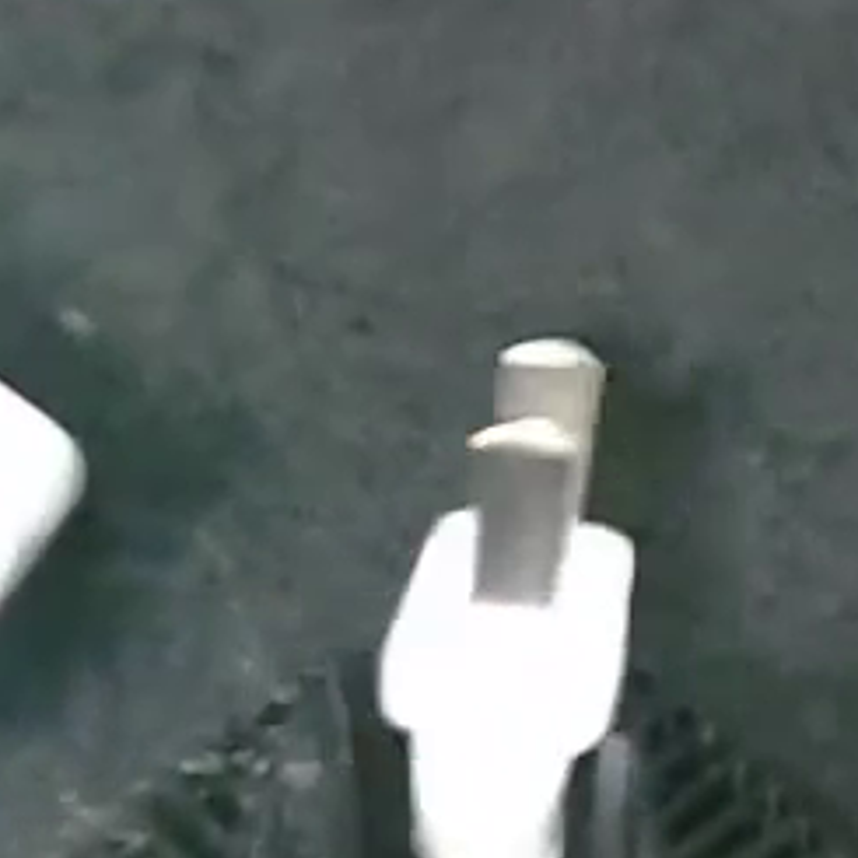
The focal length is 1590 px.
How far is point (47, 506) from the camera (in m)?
0.10
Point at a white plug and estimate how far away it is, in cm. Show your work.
Position in the image: (509, 639)
Edge pixels: (382, 652), (607, 731)
Span in the image = √((607 − 382)² + (731 − 652)²) = 238 px
True span ≈ 1.6 cm
Depth = focal length × true span / span in the image = 1590 × 1.6 / 238 = 10.7 cm
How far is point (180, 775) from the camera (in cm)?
11.1
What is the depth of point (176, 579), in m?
0.12
